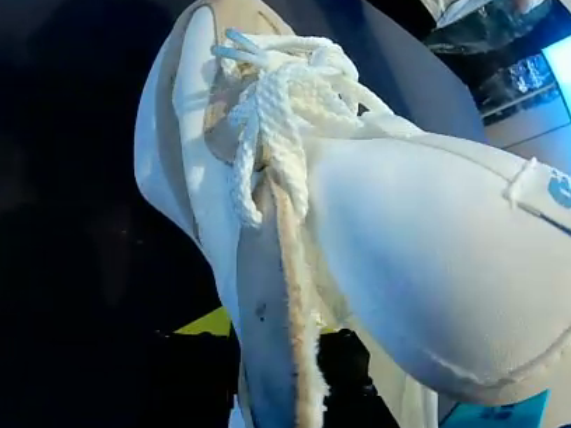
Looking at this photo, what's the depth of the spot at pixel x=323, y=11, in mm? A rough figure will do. about 289 mm
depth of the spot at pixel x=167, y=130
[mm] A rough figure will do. about 105 mm
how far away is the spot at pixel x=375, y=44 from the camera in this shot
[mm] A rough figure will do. about 347 mm
